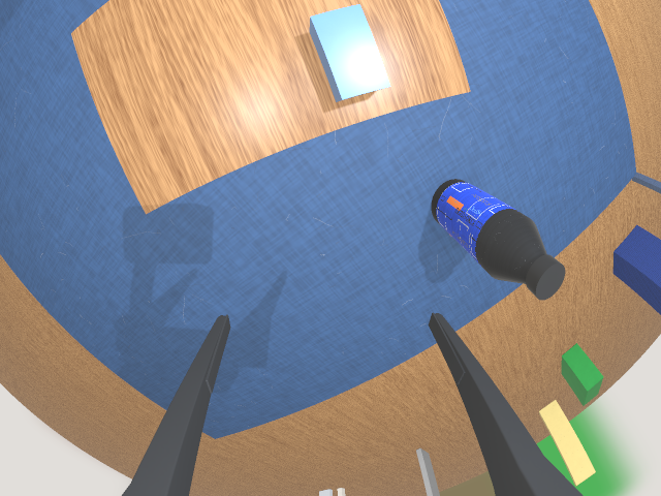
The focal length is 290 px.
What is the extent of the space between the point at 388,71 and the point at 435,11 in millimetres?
91

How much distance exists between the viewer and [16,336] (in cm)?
116.6

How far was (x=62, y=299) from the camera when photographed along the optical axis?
12.90 inches

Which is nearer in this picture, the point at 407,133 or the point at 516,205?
the point at 407,133

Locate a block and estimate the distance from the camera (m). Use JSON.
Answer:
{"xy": [348, 52], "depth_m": 0.192}

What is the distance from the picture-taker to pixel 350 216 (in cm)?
30.9

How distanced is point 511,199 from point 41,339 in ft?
7.937

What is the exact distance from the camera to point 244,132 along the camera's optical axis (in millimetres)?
258

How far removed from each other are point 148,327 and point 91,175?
0.232 m

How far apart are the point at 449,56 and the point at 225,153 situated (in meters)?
0.252

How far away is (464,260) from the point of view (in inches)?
13.67

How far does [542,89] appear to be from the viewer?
0.252m

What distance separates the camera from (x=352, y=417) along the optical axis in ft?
5.124

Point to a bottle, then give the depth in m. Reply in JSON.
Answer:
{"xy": [497, 237], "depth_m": 0.197}

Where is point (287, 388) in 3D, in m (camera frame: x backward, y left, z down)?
(-0.431, 0.067, 0.228)

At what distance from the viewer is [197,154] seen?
0.262m

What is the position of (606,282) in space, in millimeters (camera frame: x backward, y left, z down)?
(-1312, -1862, 226)

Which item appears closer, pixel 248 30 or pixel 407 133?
pixel 248 30

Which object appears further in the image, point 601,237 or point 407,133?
point 601,237
